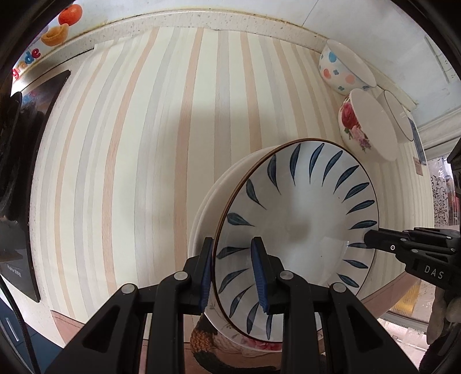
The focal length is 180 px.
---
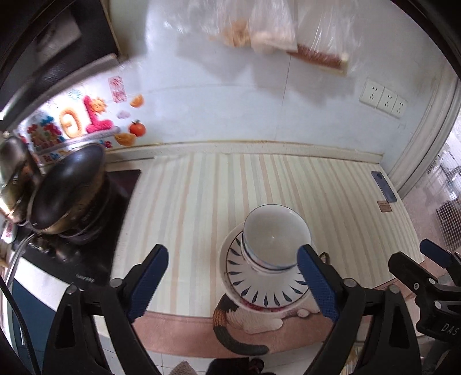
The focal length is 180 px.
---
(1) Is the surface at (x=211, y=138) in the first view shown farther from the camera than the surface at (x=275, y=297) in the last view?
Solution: No
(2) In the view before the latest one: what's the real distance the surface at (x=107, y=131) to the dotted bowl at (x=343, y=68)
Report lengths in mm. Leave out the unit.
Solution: 343
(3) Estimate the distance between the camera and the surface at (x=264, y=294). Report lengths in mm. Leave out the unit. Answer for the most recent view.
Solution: 295
